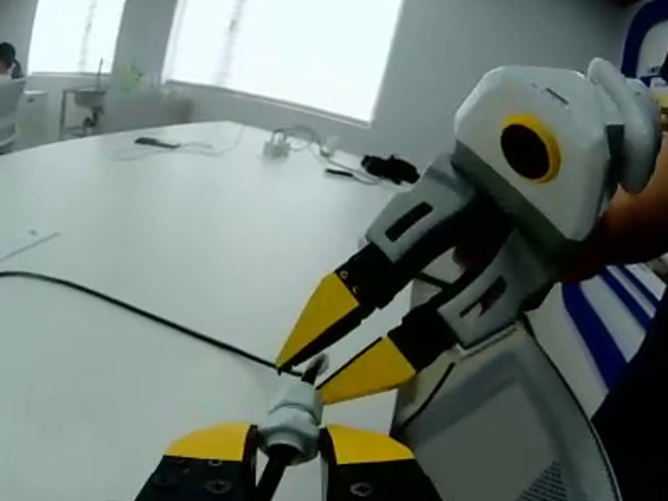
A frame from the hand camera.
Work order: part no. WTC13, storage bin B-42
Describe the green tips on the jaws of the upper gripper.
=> The tips of the upper gripper's jaws are yellow, not green.
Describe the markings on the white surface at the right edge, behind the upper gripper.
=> Blue stripes
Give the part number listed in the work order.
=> WTC13
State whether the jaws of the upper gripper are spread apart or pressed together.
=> The upper gripper's jaws are spread apart.
Tell me the distance between the spot at (483, 5) and the gland @ (290, 419). In m, please. Answer in a sentence.
=> The direct distance between the spot at (483, 5) and the gland @ (290, 419) works out to 2.60m.
